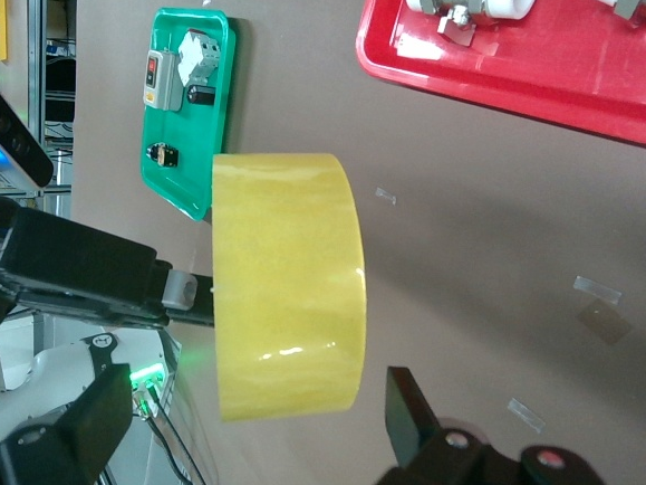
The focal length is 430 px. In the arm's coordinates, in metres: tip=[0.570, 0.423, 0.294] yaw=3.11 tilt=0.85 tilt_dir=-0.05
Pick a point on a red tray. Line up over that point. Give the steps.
Red tray: pixel (565, 65)
Going straight down, the gripper lands at: (541, 263)
Gap right in the image ≈ 0.011 m
Gap up in the image ≈ 0.158 m
Image right, in the arm's axes = (cos(yaw), sin(yaw)) = (cos(3.11), sin(3.11)) = (-1.000, 0.032)
Image up, in the arm's axes = (-sin(yaw), cos(yaw)) = (-0.032, -1.000)
Move = gap right * image right + gap up * image up = 0.011 * (-1.000, 0.032) + 0.158 * (-0.032, -1.000) = (-0.016, -0.158) m
Target = tip + move = (0.570, 0.423) + (-0.016, -0.158) = (0.554, 0.265) m
Length of the move = sqrt((-0.016)^2 + (-0.158)^2) = 0.159 m
Already lined up (within 0.02 m)? 0.159 >= 0.02, so no
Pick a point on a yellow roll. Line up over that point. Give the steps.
Yellow roll: pixel (287, 250)
Going straight down, the gripper lands at: (541, 263)
Gap right in the image ≈ 0.026 m (measured in the arm's xy plane; from this camera angle, the point appears left of the landing spot)
Gap up in the image ≈ 0.053 m
Image right, in the arm's axes = (cos(yaw), sin(yaw)) = (cos(3.11), sin(3.11)) = (-1.000, 0.032)
Image up, in the arm's axes = (-sin(yaw), cos(yaw)) = (-0.032, -1.000)
Move = gap right * image right + gap up * image up = 0.026 * (-1.000, 0.032) + 0.053 * (-0.032, -1.000) = (-0.028, -0.052) m
Target = tip + move = (0.570, 0.423) + (-0.028, -0.052) = (0.542, 0.371) m
Length of the move = sqrt((-0.028)^2 + (-0.052)^2) = 0.059 m
Already lined up (within 0.02 m)? 0.059 >= 0.02, so no
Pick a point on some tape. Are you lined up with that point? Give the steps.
Tape: pixel (516, 407)
Going straight down, the gripper lands at: (541, 263)
Gap right in the image ≈ -0.016 m
Gap up in the image ≈ -0.135 m
Image right, in the arm's axes = (cos(yaw), sin(yaw)) = (cos(3.11), sin(3.11)) = (-1.000, 0.032)
Image up, in the arm's axes = (-sin(yaw), cos(yaw)) = (-0.032, -1.000)
Move = gap right * image right + gap up * image up = -0.016 * (-1.000, 0.032) + (-0.135) * (-0.032, -1.000) = (0.020, 0.134) m
Target = tip + move = (0.570, 0.423) + (0.020, 0.134) = (0.590, 0.557) m
Length of the move = sqrt(0.020^2 + 0.134^2) = 0.135 m
Lined up (within 0.02 m)? 0.135 >= 0.02, so no
